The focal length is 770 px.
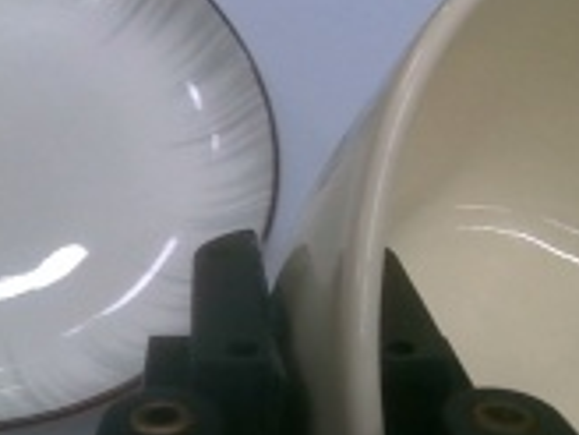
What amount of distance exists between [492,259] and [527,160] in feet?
0.063

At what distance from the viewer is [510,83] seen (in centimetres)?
12.0

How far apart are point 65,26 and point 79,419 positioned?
12.8cm

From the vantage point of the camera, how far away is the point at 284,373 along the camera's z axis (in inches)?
3.22

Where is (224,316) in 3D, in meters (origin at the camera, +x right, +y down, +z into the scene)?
(-0.007, 0.011, 0.082)

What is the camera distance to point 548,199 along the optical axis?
14.3 cm

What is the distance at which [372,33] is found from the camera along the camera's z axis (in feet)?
1.045

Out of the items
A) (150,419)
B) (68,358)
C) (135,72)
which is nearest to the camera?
(150,419)

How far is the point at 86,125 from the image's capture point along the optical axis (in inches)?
9.24

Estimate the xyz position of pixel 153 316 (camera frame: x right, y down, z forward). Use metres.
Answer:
(-0.037, 0.027, 0.204)

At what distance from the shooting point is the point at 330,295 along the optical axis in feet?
0.246

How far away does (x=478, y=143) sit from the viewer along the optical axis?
0.133 m

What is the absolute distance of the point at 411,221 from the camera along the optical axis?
140mm

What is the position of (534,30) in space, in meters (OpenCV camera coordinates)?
(0.033, -0.025, 0.108)

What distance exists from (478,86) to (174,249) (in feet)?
0.401

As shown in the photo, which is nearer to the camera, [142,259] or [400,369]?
[400,369]

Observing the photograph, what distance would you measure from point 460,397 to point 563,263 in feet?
0.268

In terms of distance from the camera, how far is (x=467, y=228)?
0.144 metres

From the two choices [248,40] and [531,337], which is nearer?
[531,337]

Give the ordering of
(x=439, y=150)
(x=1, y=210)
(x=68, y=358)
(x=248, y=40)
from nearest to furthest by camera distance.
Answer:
1. (x=439, y=150)
2. (x=68, y=358)
3. (x=1, y=210)
4. (x=248, y=40)

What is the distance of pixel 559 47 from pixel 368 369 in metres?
0.065

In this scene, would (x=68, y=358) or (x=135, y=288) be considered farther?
(x=135, y=288)
